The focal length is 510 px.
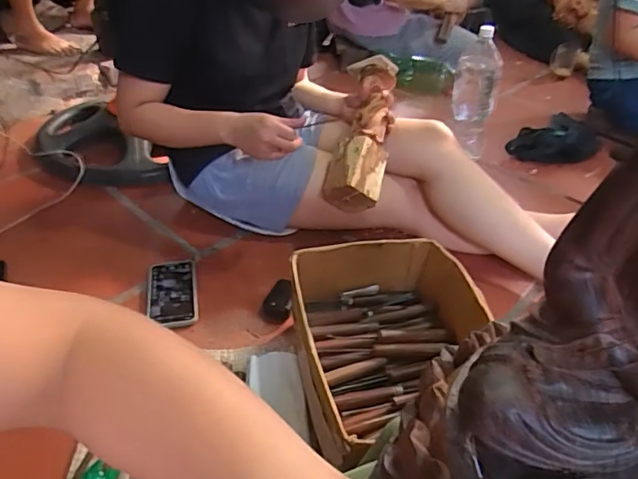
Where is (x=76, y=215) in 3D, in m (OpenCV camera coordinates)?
(-0.504, -0.050, 1.079)

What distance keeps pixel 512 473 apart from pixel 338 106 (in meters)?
0.929

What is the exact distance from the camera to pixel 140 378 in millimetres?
249

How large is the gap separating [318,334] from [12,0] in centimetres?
135.6

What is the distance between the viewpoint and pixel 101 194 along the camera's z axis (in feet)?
3.607

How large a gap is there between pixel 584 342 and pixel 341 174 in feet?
2.228

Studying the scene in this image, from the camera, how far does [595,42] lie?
4.587ft

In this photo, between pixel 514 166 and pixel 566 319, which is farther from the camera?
pixel 514 166

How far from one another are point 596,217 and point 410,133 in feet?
2.461

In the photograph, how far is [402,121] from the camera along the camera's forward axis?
3.247 feet

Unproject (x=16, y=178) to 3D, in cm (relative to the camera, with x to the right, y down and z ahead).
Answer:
(-66.3, -13.4, 113.7)

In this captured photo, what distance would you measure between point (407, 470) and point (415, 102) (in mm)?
1501

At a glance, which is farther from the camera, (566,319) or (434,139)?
(434,139)

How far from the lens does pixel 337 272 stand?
2.595 ft

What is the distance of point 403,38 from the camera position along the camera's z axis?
1.664 meters

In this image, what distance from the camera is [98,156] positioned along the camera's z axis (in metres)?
1.204

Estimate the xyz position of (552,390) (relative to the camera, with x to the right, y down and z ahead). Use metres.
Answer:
(0.112, 0.072, 0.242)

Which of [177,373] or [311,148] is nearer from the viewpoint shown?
[177,373]

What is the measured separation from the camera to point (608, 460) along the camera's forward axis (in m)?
0.233

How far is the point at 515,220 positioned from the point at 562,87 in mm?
967

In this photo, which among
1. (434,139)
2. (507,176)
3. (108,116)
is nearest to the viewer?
(434,139)

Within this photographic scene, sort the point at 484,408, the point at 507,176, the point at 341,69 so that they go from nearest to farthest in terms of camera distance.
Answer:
the point at 484,408 < the point at 507,176 < the point at 341,69

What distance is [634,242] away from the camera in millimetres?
238
